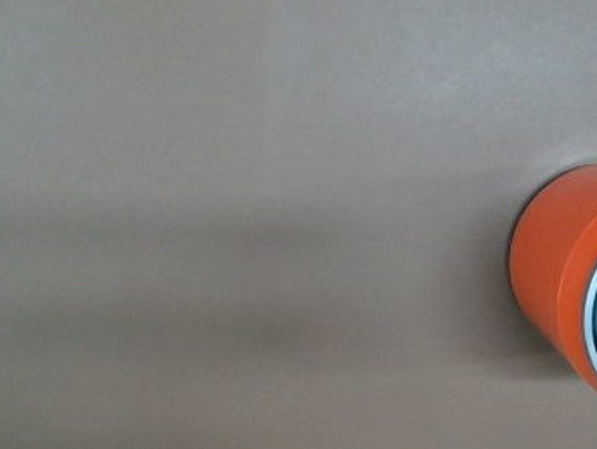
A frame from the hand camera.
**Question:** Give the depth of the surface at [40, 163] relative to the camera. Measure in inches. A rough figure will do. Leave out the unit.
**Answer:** 26

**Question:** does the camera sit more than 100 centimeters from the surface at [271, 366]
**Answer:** No.

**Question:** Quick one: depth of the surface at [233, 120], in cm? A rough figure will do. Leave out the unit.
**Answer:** 64

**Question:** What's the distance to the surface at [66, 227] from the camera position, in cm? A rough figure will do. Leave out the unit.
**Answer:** 67

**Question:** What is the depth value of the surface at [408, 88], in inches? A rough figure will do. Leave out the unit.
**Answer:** 24

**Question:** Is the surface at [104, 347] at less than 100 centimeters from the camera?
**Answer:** Yes.

